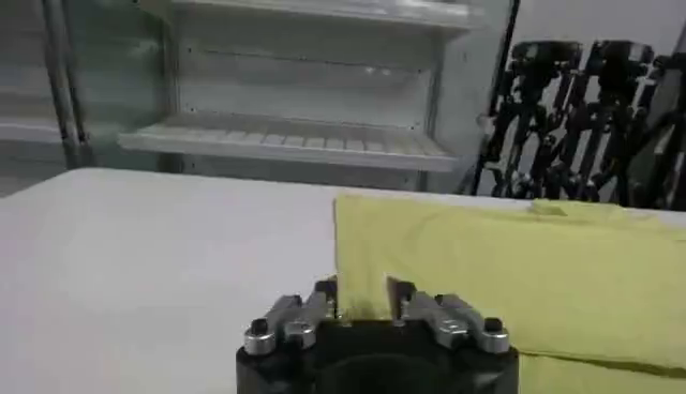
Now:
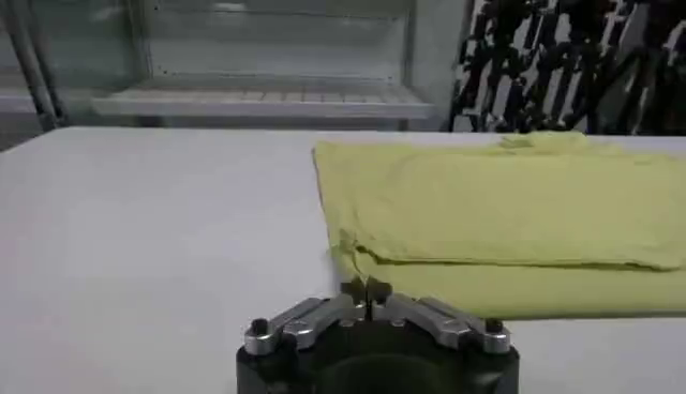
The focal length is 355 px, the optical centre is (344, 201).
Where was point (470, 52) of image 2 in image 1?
[497, 107]
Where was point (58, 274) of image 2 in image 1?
[28, 361]
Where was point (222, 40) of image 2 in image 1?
[250, 82]
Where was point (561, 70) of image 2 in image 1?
[590, 130]
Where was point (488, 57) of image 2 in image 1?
[514, 113]
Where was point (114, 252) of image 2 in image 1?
[101, 331]
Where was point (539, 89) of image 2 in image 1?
[568, 148]
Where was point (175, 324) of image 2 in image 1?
out of view
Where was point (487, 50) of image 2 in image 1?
[513, 107]
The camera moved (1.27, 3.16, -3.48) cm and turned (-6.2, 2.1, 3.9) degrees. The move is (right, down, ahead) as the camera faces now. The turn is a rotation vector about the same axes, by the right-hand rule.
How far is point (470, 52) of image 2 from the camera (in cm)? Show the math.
Match in image 1: (497, 107)
Lens distortion: small
With the camera's turn undone = (497, 107) rotated by (6.2, -2.1, -3.9) degrees = (479, 56)
Disparity in x = 479 - 470 = 9 px, too small to triangulate
Depth ~ 120.8 cm
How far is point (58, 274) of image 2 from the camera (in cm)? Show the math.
Match in image 1: (28, 361)
Lens distortion: small
With the camera's turn undone = (28, 361) rotated by (6.2, -2.1, -3.9) degrees = (29, 342)
Disparity in y = 342 - 274 = 68 px
Pixels from centre = 342 - 201 = 141 px
Depth = (focal length * move down - pixels from centre * move ahead) / disparity = (355 * 3.16 - 141 * (-3.48)) / 68 = (1121.8 - (-490.68)) / 68 = 1612.48 / 68 = 23.7 cm
